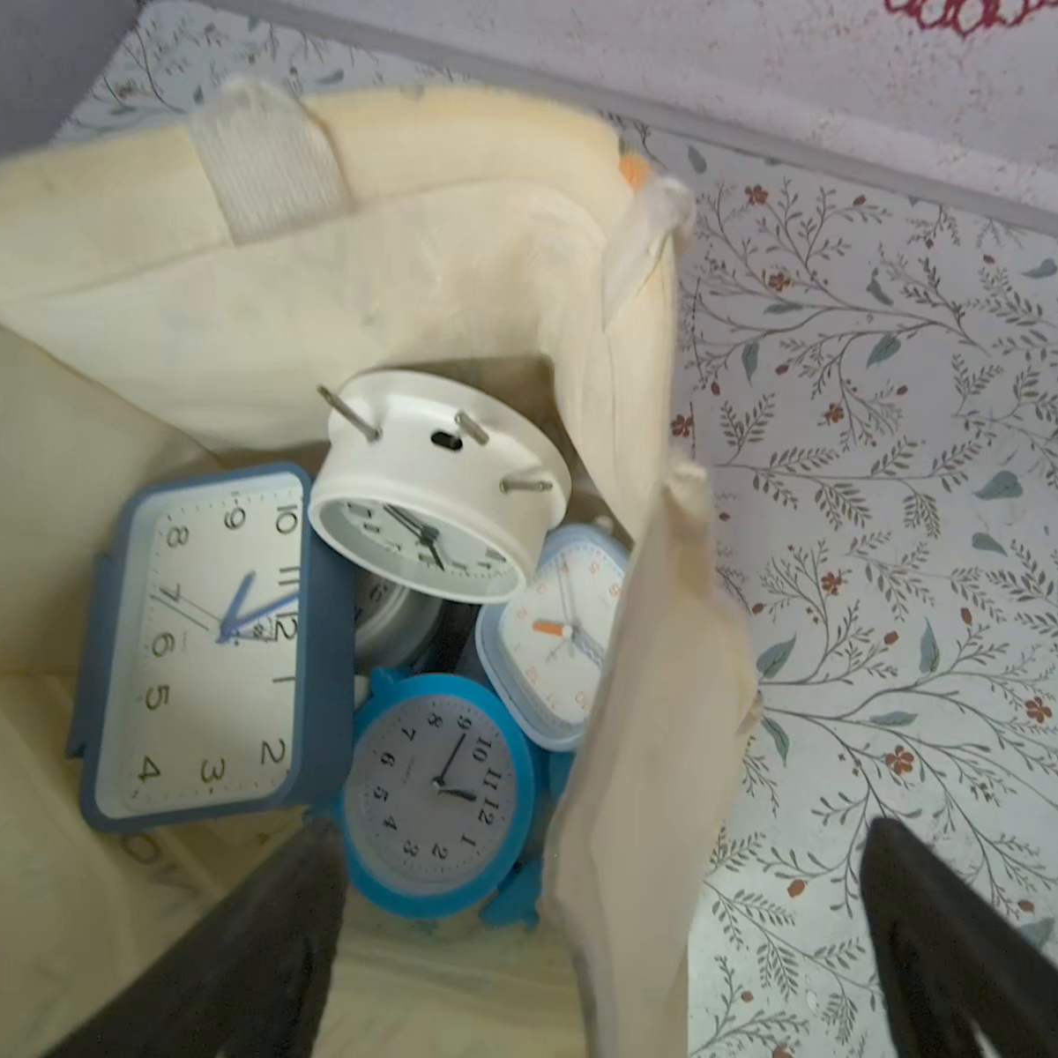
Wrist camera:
Wider than 6.3 centimetres? I mean the white alarm clock at (444, 479).

Yes

